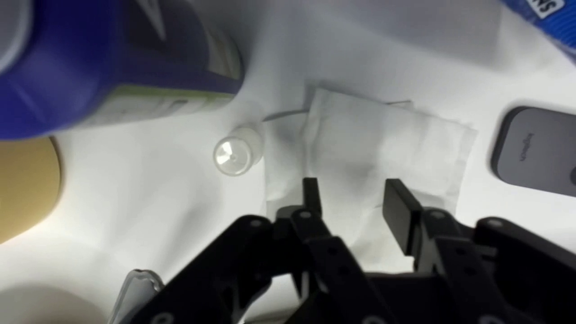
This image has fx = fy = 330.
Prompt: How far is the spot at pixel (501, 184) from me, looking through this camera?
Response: ~0.204 m

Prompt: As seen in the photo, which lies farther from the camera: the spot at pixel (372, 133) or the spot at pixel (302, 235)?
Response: The spot at pixel (372, 133)

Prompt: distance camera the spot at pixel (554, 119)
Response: ~0.189 m

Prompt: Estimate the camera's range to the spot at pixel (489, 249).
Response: ~0.115 m

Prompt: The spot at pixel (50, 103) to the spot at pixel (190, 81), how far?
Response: ~0.050 m

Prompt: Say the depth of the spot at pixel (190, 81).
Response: ~0.111 m

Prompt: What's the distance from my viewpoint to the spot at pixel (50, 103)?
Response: ~0.066 m

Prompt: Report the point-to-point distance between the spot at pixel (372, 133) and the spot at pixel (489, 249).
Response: ~0.101 m

